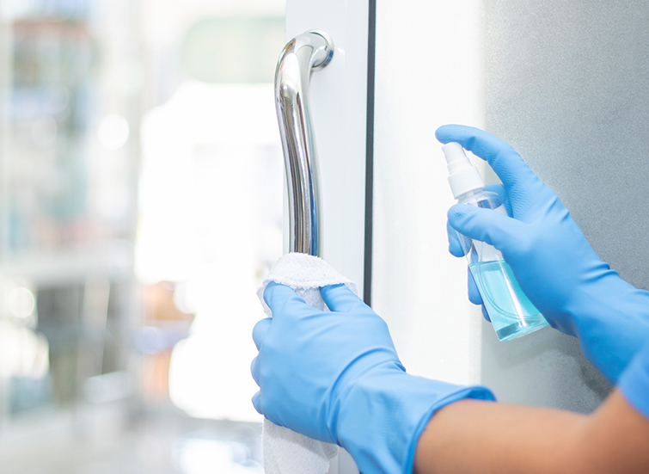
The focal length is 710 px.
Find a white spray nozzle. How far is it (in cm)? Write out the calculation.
Position in the image: (461, 170)
Edge pixels: (449, 143), (469, 190)
Span in the image = sqrt((469 - 449)**2 + (190 - 143)**2) = 51 px
Physical span ~ 3.6 cm
Distance = focal length * physical span / span in the image = 710 * 3.6 / 51 = 50.1 cm
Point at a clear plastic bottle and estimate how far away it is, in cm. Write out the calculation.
Position in the image: (488, 256)
Edge pixels: (450, 143), (517, 335)
Span in the image = sqrt((517 - 450)**2 + (335 - 143)**2) = 203 px
Physical span ~ 14.6 cm
Distance = focal length * physical span / span in the image = 710 * 14.6 / 203 = 51.1 cm
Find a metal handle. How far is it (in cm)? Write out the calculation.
Position in the image: (301, 136)
Edge pixels: (301, 34), (303, 253)
Span in the image = sqrt((303 - 301)**2 + (253 - 34)**2) = 219 px
Physical span ~ 15.2 cm
Distance = focal length * physical span / span in the image = 710 * 15.2 / 219 = 49.3 cm
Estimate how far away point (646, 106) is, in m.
0.511
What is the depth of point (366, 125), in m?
0.565
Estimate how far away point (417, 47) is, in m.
0.552
